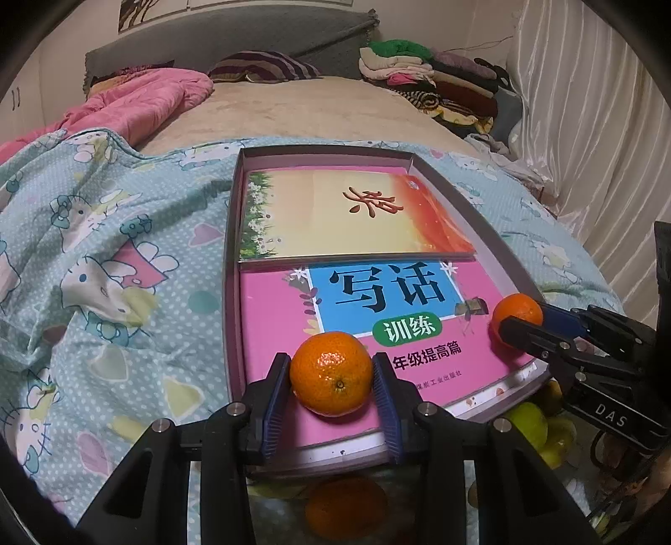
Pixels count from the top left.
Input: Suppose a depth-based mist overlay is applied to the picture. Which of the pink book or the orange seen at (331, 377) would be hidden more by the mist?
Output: the pink book
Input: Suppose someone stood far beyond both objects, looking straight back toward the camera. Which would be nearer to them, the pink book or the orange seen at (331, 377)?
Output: the pink book
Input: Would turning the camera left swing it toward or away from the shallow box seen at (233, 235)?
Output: toward
